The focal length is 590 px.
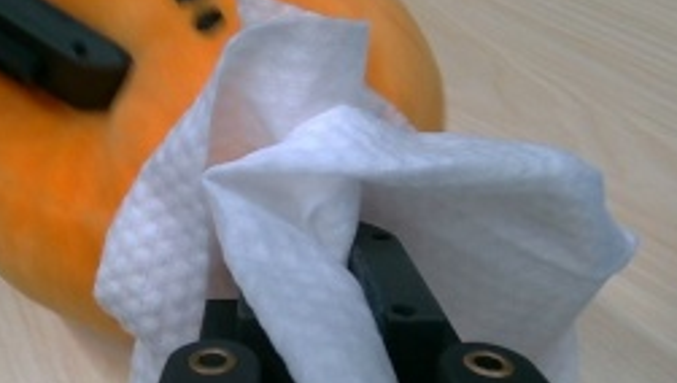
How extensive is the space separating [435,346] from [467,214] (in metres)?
0.03

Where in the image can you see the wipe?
(438, 195)

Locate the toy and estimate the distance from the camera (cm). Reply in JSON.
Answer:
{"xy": [36, 144], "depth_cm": 11.8}

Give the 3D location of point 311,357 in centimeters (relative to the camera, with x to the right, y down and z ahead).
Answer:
(-0.3, 2.0, 7.1)

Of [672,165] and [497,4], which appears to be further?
[497,4]

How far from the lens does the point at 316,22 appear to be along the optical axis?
9.1 centimetres

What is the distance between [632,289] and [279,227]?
5.11 inches

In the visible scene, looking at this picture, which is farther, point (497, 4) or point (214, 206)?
point (497, 4)

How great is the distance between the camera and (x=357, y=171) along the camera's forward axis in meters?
0.09

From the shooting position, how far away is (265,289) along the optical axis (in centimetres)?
7.7

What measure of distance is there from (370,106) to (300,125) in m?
0.01

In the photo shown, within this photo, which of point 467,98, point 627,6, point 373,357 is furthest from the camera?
point 627,6

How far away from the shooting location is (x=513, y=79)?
0.24 m

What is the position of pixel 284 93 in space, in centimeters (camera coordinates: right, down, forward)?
(-0.9, -1.5, 9.1)

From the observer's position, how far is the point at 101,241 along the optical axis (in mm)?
95

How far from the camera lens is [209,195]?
83 millimetres

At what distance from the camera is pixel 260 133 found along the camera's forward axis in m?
0.09

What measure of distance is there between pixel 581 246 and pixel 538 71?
14.5 cm

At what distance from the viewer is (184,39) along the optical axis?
0.330 ft
